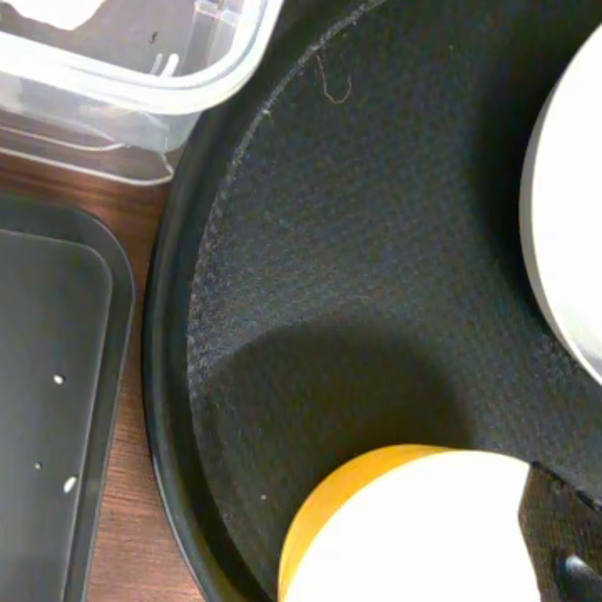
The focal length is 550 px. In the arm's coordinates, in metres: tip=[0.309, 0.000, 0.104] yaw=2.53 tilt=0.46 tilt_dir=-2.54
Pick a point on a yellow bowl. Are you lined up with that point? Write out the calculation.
Yellow bowl: pixel (428, 527)
Where the gripper would land: (209, 382)
Offset right in the image ≈ 0.066 m
Offset up in the image ≈ -0.040 m
Image right, in the arm's axes = (cos(yaw), sin(yaw)) = (cos(2.53), sin(2.53)) = (-0.819, 0.574)
Image up, in the arm's axes = (-sin(yaw), cos(yaw)) = (-0.574, -0.819)
Move = offset right × image right + offset up × image up = 0.066 × (-0.819, 0.574) + (-0.040) × (-0.574, -0.819) = (-0.031, 0.071) m
New position = tip + move = (0.309, 0.000) + (-0.031, 0.071) = (0.278, 0.071) m
Length of the move = √((-0.031)² + 0.071²) = 0.077 m
Lined up (within 0.02 m)? 0.077 ≥ 0.02, so no
